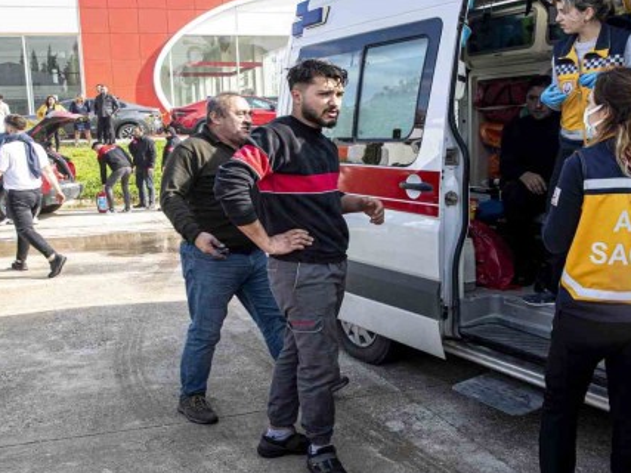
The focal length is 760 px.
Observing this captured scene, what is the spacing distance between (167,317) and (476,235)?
293cm

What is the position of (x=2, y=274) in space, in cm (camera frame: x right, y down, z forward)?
(-355, 43, 884)

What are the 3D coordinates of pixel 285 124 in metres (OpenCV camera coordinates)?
(-0.13, -0.48, 3.30)

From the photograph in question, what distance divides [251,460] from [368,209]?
136cm

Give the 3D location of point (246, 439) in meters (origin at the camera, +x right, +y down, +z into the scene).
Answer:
(-0.36, 1.07, 4.02)

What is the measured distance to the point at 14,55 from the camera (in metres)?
27.3

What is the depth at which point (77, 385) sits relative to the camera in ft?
16.2

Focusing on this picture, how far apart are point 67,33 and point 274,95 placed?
7.83 meters

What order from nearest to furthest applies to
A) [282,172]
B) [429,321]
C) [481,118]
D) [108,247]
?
[282,172]
[429,321]
[481,118]
[108,247]

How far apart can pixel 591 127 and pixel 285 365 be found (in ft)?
5.79

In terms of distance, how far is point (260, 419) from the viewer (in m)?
4.28

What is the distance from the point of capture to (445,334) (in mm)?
4049

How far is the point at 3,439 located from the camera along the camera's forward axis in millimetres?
4128

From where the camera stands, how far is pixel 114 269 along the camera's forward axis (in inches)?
352

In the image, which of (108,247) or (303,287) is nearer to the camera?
(303,287)

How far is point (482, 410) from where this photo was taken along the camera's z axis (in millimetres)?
4200

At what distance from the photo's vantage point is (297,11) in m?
5.57

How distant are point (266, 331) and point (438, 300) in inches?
39.5

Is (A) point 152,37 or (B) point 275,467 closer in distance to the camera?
(B) point 275,467

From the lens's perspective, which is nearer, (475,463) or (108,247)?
(475,463)

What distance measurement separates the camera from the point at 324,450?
3.50m

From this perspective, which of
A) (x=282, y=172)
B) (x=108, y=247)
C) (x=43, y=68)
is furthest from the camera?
(x=43, y=68)

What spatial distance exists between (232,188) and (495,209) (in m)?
3.02
